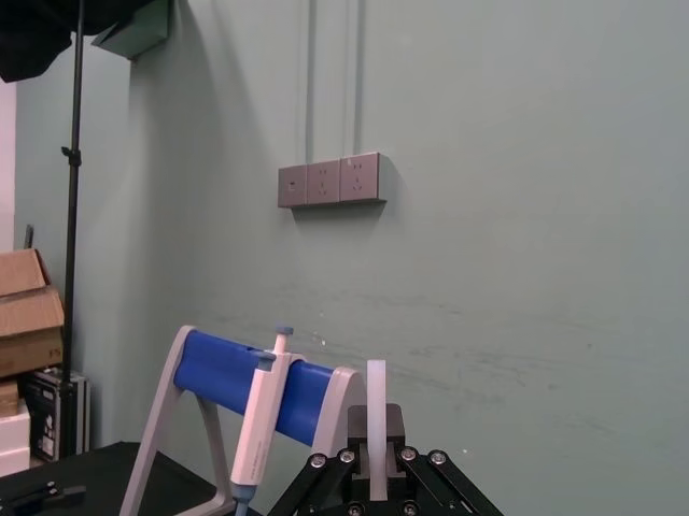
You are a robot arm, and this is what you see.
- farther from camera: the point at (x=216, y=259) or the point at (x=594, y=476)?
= point at (x=216, y=259)
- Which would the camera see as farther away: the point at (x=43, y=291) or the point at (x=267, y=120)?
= point at (x=43, y=291)
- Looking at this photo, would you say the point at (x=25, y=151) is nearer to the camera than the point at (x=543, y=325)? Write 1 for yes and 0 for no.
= 0
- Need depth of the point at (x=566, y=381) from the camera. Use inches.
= 24.1
